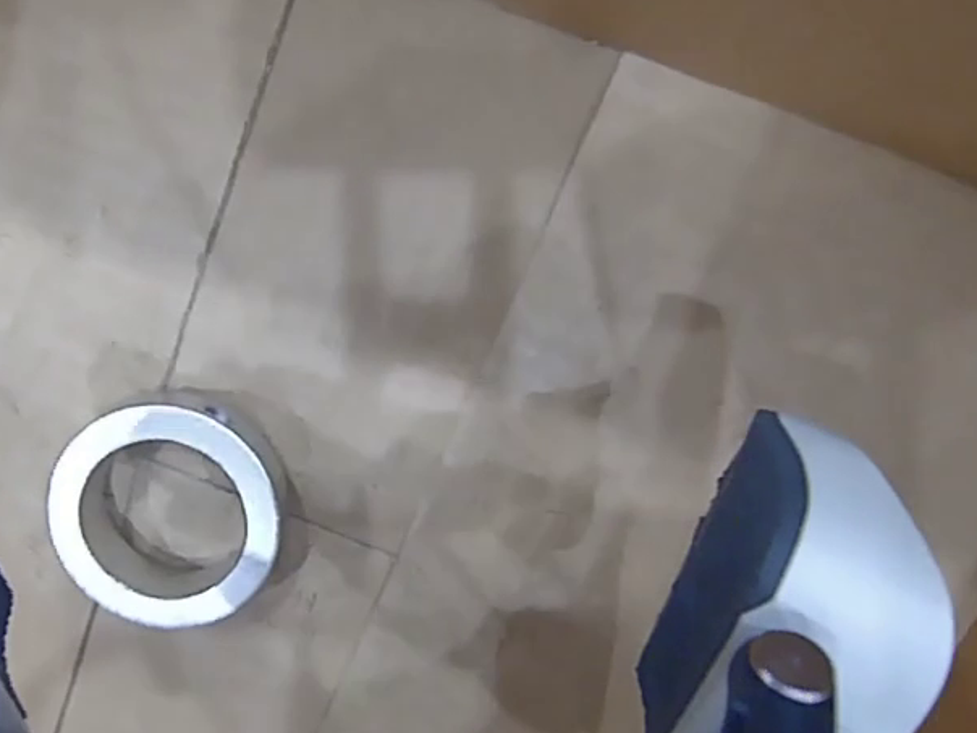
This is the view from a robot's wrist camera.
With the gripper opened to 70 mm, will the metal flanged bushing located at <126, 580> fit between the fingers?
yep
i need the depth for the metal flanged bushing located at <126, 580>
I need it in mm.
169
